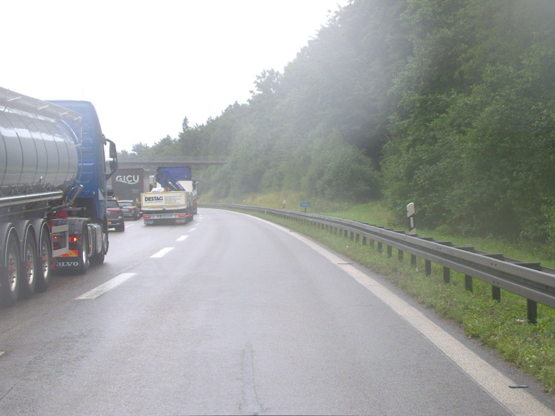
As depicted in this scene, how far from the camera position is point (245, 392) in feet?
29.8

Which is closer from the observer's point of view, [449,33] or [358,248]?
[358,248]

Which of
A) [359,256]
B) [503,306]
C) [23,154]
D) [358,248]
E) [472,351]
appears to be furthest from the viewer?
[358,248]

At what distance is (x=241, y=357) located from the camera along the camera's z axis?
10923 mm

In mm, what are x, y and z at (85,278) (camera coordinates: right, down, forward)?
(-3664, 1341, 22608)

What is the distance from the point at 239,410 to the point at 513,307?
23.3 ft

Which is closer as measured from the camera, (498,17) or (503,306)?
(503,306)

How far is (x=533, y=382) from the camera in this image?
9.56 m

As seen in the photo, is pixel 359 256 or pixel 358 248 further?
pixel 358 248

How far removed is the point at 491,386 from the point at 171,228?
58.2 metres

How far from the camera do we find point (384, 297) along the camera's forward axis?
17.4 m

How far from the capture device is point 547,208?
37627 millimetres

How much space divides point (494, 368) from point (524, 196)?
31471mm

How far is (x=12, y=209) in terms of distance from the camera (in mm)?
17783

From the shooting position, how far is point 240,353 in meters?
11.2

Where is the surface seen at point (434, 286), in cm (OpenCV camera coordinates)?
(239, 118, 1816)

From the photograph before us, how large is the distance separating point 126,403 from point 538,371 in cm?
339

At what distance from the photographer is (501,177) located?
132 feet

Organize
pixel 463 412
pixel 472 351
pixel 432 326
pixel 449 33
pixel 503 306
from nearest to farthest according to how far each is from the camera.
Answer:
1. pixel 463 412
2. pixel 472 351
3. pixel 432 326
4. pixel 503 306
5. pixel 449 33

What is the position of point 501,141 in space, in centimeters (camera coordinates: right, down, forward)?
(694, -204, 3693)

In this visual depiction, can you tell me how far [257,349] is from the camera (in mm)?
11520

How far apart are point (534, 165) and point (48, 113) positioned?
1866cm

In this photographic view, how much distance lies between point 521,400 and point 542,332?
3.44 meters
